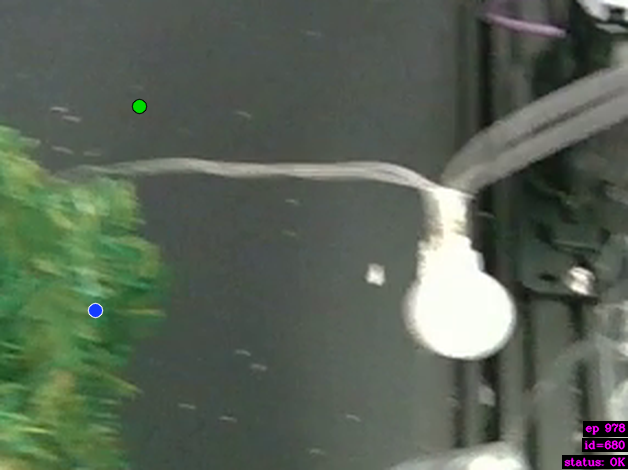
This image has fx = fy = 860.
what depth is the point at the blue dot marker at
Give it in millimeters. about 255 mm
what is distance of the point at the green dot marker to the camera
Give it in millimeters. about 619 mm
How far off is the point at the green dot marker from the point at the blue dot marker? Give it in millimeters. about 386 mm
